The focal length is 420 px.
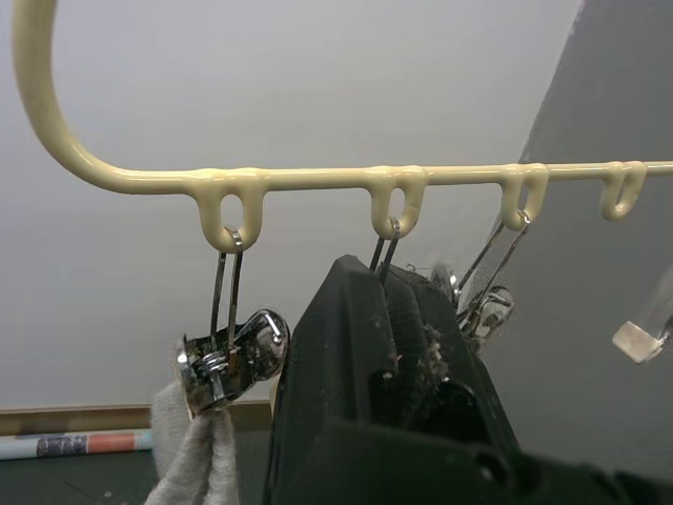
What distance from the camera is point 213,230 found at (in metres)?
0.105

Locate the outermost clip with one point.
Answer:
[232,352]

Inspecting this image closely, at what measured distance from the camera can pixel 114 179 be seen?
0.098m

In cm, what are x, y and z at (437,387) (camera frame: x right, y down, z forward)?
(1.6, 2.1, 6.5)

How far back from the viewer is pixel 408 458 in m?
0.048

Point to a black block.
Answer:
(389, 400)

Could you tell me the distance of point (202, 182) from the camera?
0.319 feet

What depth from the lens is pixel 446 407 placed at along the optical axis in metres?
0.065

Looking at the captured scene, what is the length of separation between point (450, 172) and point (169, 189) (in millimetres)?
79

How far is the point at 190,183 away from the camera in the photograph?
0.321ft

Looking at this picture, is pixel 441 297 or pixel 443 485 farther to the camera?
pixel 441 297

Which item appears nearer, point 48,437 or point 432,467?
point 432,467

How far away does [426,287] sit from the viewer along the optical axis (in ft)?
0.279

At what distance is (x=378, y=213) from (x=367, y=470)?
0.077 m

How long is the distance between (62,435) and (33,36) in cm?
101.3

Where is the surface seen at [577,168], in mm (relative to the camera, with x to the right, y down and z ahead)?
(86, -30, 145)

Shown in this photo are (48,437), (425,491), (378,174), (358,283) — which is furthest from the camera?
(48,437)

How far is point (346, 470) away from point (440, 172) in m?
0.092

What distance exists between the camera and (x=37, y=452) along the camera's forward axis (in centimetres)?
82.3
